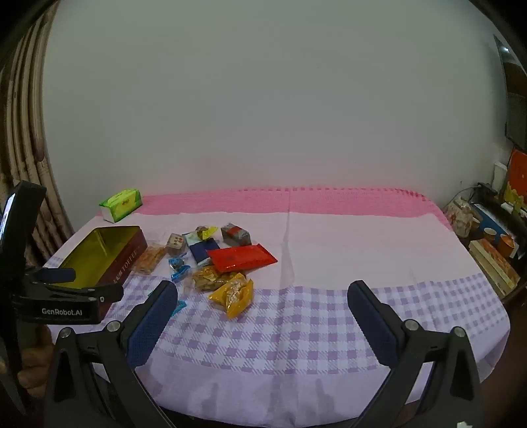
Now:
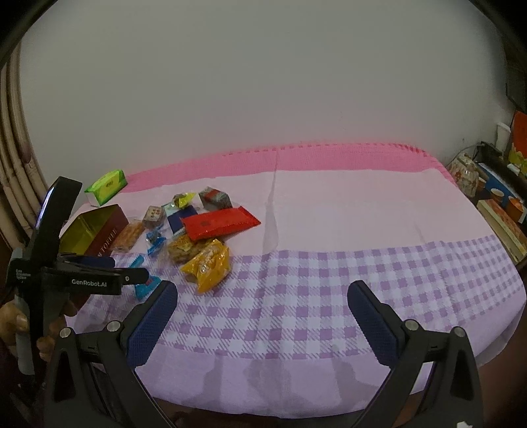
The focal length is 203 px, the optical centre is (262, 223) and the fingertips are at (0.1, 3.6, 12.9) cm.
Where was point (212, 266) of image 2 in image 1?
[240, 297]
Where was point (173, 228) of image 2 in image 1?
[197, 258]
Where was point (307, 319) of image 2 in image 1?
[318, 343]
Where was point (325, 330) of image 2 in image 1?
[332, 352]
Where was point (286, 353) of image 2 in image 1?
[302, 369]
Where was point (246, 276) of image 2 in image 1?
[266, 306]
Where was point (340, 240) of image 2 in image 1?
[345, 278]
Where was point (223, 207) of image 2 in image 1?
[244, 244]
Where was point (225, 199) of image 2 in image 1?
[247, 237]
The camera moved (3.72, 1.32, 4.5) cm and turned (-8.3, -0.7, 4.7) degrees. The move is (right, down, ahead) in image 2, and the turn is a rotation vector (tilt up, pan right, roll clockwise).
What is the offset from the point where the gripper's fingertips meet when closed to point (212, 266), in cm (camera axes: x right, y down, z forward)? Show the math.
In image 1: (240, 297)
Lens distortion: small
Corrected for the turn = (240, 297) rotated by (8.3, 0.7, -4.7) degrees = (248, 266)
Parallax in x = 248 - 212 = 36 px
Pixels from centre = 248 - 262 = -14 px
Depth = (focal length * move right - pixels from centre * move ahead) / parallax = (203 * 3.72 - (-14) * 4.5) / 36 = (755.16 - (-63)) / 36 = 818.16 / 36 = 22.7 cm
Right of the camera ~ -5.9 cm
Down from the camera ~ 5.0 cm
From the fingertips = (right, down, depth) - fingertips = (-5.9, 5.0, 22.7) - (0.1, 3.6, 12.9) = (-6.0, 1.4, 9.8) cm
If I closed now, would that point be between the fingertips? no
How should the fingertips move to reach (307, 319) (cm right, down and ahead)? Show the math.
In image 1: (318, 343)
Lens distortion: too large to triangulate
Depth ~ 18.7 cm
Right of the camera ~ 4.6 cm
Down from the camera ~ 9.8 cm
From the fingertips = (right, down, depth) - fingertips = (4.6, 9.8, 18.7) - (0.1, 3.6, 12.9) = (4.5, 6.2, 5.8) cm
If I closed now, would that point be between the fingertips? no
